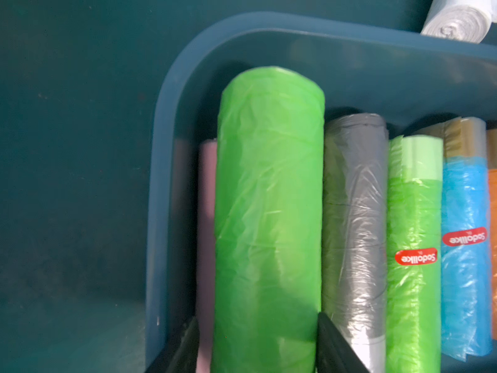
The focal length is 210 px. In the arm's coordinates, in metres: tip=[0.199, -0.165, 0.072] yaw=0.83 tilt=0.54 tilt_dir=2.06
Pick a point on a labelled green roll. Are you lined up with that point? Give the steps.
Labelled green roll: at (414, 226)
Where the gripper would land: (252, 320)
Error right in the image ≈ 0.104 m
Error up in the image ≈ 0.037 m
Image right, in the arm's axes = (cos(yaw), sin(yaw)) = (cos(0.83), sin(0.83)) = (0.675, 0.738)
Image up, in the arm's axes = (-sin(yaw), cos(yaw)) = (-0.738, 0.675)
Move = error right × image right + error up × image up = 0.104 × (0.675, 0.738) + 0.037 × (-0.738, 0.675) = (0.043, 0.102) m
Goal = tip + move = (0.199, -0.165) + (0.043, 0.102) = (0.242, -0.063) m
Length of the move = √(0.043² + 0.102²) = 0.111 m
Lined up (within 0.02 m)? 0.111 ≥ 0.02, so no
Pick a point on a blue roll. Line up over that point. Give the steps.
Blue roll: at (465, 258)
Where the gripper would land: (252, 320)
Error right in the image ≈ 0.144 m
Error up in the image ≈ 0.017 m
Image right, in the arm's axes = (cos(yaw), sin(yaw)) = (cos(0.83), sin(0.83)) = (0.675, 0.738)
Image up, in the arm's axes = (-sin(yaw), cos(yaw)) = (-0.738, 0.675)
Move = error right × image right + error up × image up = 0.144 × (0.675, 0.738) + 0.017 × (-0.738, 0.675) = (0.085, 0.118) m
Goal = tip + move = (0.199, -0.165) + (0.085, 0.118) = (0.284, -0.047) m
Length of the move = √(0.085² + 0.118²) = 0.145 m
Lined up already (within 0.02 m)? 0.145 ≥ 0.02, so no
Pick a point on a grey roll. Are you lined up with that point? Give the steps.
Grey roll: at (355, 210)
Where the gripper would land: (252, 320)
Error right in the image ≈ 0.065 m
Error up in the image ≈ 0.046 m
Image right, in the arm's axes = (cos(yaw), sin(yaw)) = (cos(0.83), sin(0.83)) = (0.675, 0.738)
Image up, in the arm's axes = (-sin(yaw), cos(yaw)) = (-0.738, 0.675)
Move = error right × image right + error up × image up = 0.065 × (0.675, 0.738) + 0.046 × (-0.738, 0.675) = (0.010, 0.079) m
Goal = tip + move = (0.199, -0.165) + (0.010, 0.079) = (0.209, -0.086) m
Length of the move = √(0.010² + 0.079²) = 0.080 m
Lined up (within 0.02 m)? 0.080 ≥ 0.02, so no
